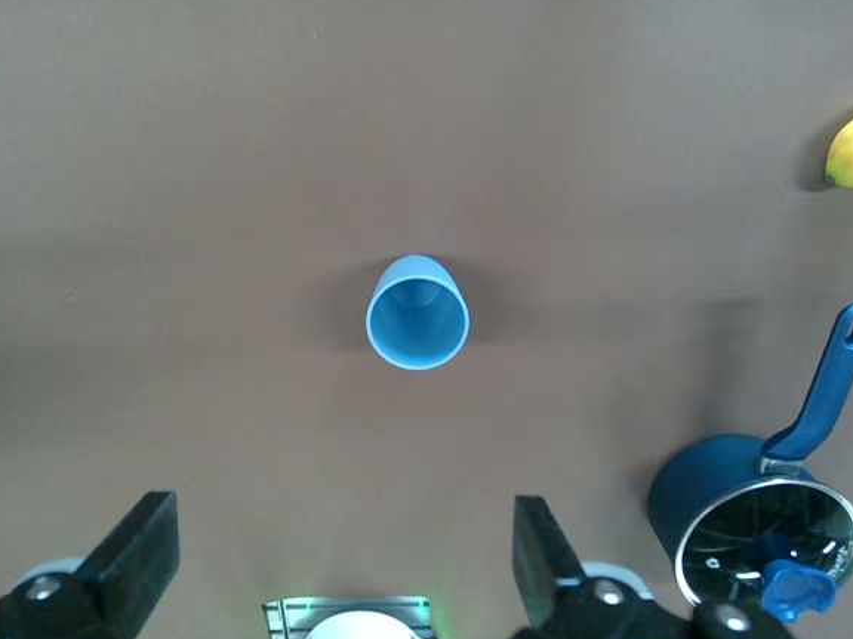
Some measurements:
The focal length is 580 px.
Q: Fingertips to the cup located at (416,317), what's the distance?
[1] 14.4 in [2] 7.0 in [3] 3.4 in [4] 29.5 in
A: [1]
